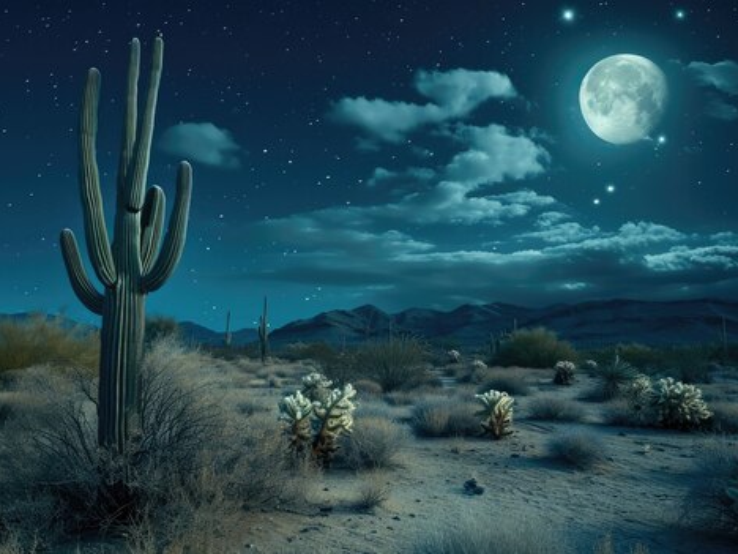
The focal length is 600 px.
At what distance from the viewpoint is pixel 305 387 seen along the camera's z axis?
9732mm

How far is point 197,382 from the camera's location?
6.66 metres

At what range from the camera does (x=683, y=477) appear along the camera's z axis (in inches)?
313

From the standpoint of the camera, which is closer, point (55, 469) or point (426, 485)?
point (55, 469)

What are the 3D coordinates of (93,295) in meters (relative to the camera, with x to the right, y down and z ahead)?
(-2.97, 0.21, 6.27)

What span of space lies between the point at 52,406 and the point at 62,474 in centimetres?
81

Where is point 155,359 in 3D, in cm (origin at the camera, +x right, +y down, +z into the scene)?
(-265, 102, 724)

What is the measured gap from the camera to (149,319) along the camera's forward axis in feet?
111

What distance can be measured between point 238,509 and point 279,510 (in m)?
0.66

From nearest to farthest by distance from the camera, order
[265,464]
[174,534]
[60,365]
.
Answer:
[174,534], [265,464], [60,365]

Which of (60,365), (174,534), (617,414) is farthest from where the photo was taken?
(60,365)

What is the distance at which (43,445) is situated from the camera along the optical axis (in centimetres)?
547

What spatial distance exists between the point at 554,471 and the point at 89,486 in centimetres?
594

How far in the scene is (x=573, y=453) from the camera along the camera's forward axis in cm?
852

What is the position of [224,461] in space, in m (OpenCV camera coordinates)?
(-1.38, 1.76, 5.62)

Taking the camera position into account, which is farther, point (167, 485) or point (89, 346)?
point (89, 346)

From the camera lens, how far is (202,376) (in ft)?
25.6

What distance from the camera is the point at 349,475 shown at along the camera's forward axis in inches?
302

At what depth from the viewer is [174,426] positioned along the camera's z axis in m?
5.64

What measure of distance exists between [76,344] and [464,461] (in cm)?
1253

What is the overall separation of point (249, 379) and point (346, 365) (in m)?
4.36

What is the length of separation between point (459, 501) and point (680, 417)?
651 centimetres
